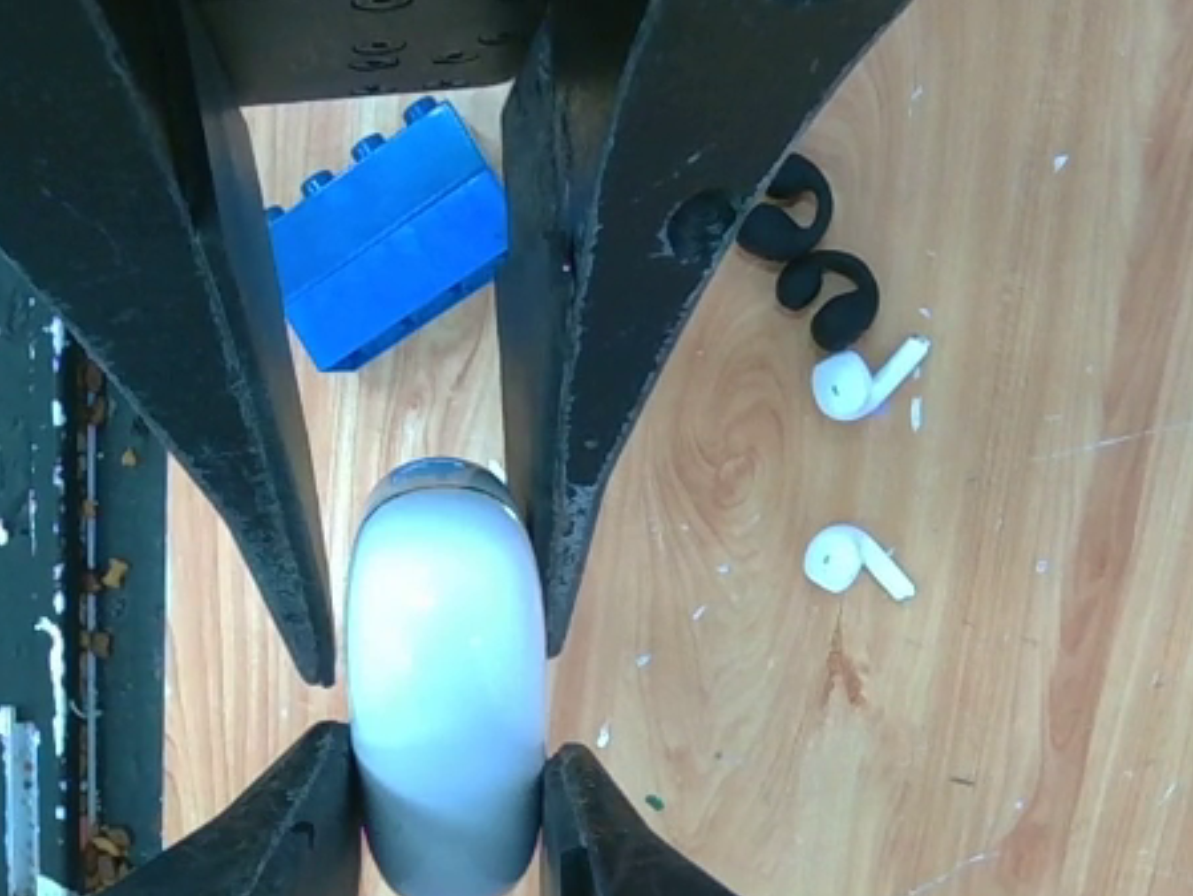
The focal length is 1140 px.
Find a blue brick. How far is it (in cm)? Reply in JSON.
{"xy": [394, 229], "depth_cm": 28.4}
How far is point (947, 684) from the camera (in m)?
0.320
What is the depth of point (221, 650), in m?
0.350
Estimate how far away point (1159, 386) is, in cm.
29.5
